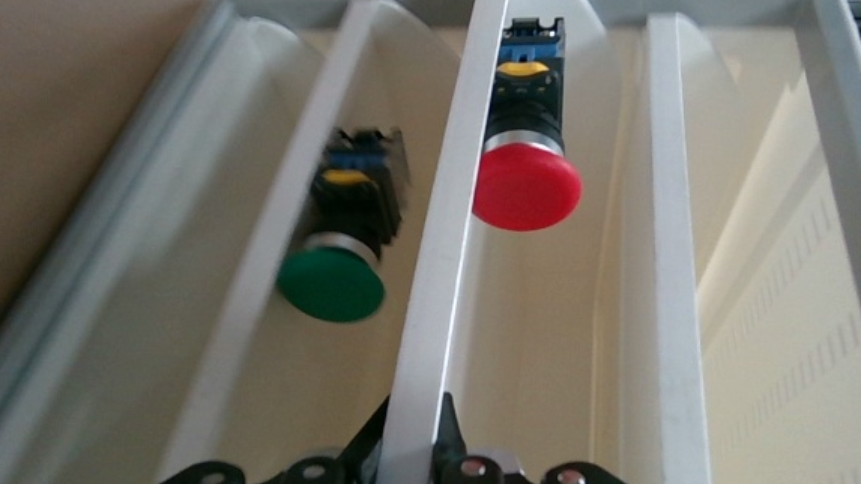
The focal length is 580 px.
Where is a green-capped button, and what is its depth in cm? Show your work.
Location: (331, 284)
Edge pixels: (280, 271), (384, 297)
Span in pixels = √((384 - 280)² + (297 - 271)²) = 107 px
True span ≈ 3.8 cm
Distance = focal length · true span / span in pixels = 580 · 3.8 / 107 = 20.6 cm
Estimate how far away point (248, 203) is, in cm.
26.7
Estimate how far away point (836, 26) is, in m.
0.223
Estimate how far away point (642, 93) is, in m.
0.231
